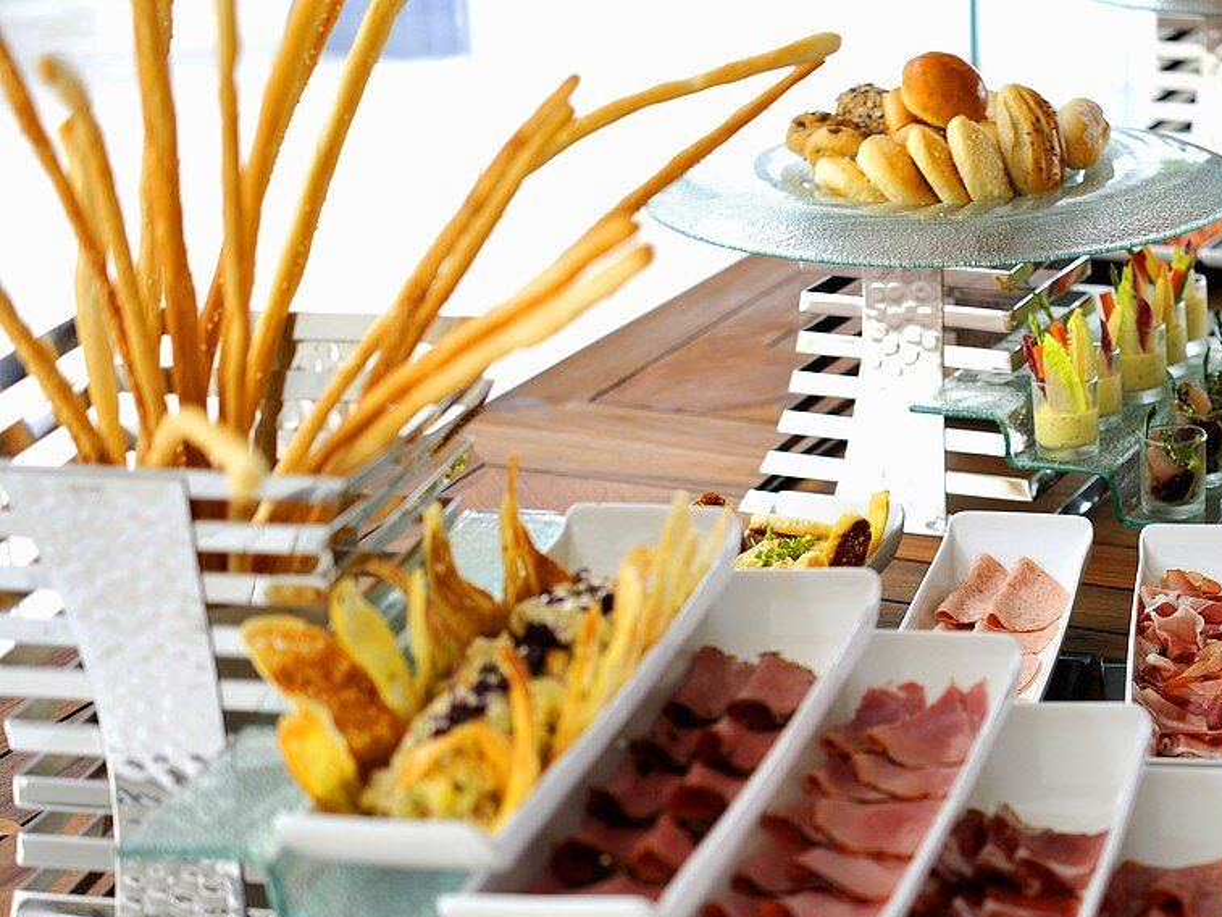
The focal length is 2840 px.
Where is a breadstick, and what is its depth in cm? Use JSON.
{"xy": [431, 270], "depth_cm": 147.2}
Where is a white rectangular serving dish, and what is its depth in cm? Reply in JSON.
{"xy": [565, 772], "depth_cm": 132.3}
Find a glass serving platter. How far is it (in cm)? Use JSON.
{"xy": [958, 234], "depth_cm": 198.1}
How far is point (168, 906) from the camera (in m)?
1.475
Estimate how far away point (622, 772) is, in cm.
139.5
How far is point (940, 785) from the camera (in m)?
1.409
